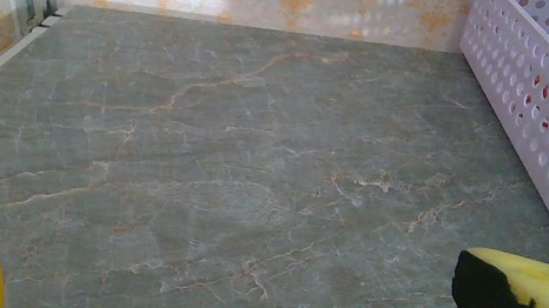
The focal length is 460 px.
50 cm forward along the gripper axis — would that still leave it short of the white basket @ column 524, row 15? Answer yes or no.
No.
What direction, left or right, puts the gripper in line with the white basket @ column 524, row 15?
Right.
